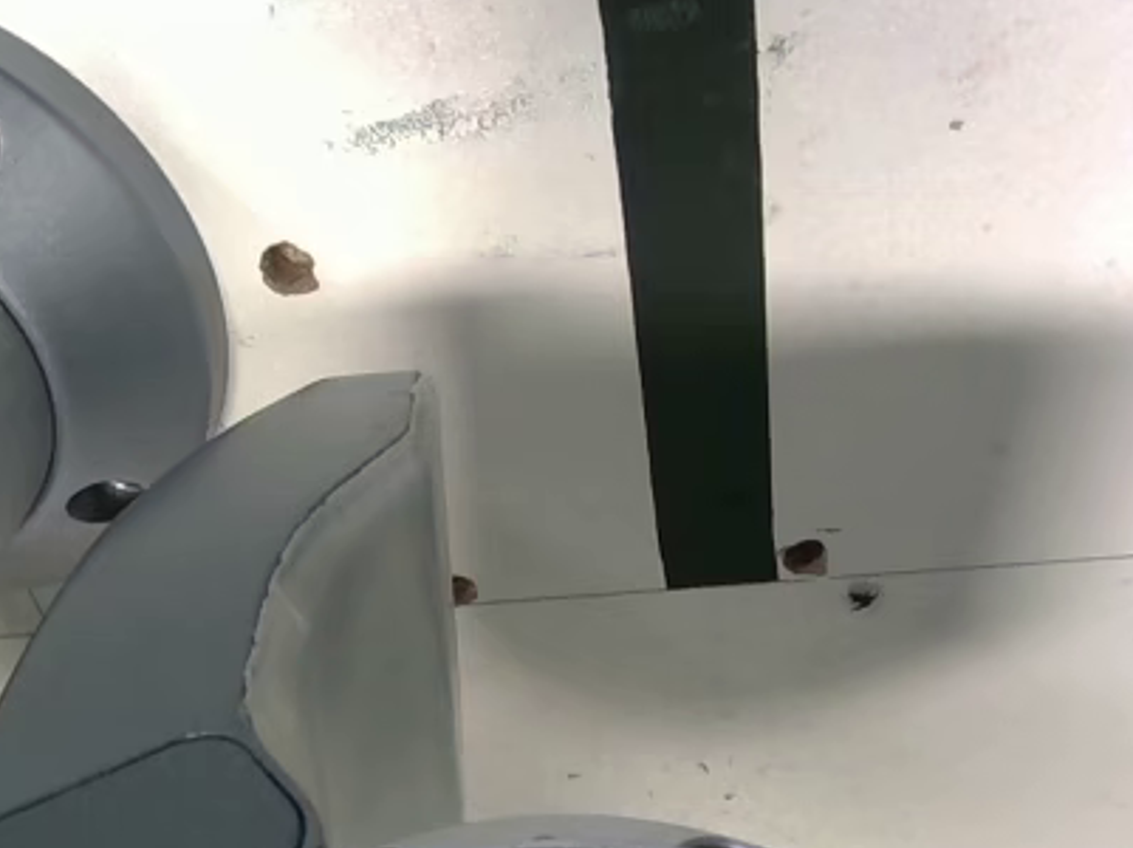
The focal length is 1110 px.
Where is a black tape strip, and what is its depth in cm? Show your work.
Pixel: (693, 230)
Endpoints: (622, 198), (760, 192)
Apparent span = √((760 - 622)² + (198 - 192)²) = 138 px
Actual span ≈ 2.0 cm
Depth = focal length · actual span / apparent span = 1110 · 2.0 / 138 = 16.1 cm
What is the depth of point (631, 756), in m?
0.235
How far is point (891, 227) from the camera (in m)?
0.161
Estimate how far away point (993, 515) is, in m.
0.189
